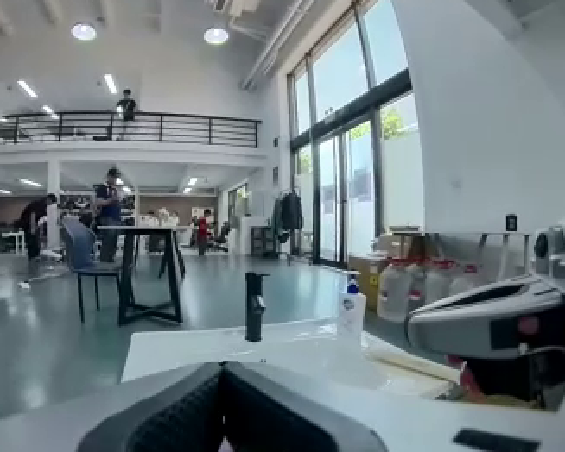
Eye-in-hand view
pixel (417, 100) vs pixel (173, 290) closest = pixel (173, 290)
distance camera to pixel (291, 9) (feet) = 13
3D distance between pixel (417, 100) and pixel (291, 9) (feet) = 10
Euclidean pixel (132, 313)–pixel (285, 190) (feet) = 14
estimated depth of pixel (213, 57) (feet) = 20
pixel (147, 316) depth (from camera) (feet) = 6
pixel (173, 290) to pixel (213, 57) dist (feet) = 21
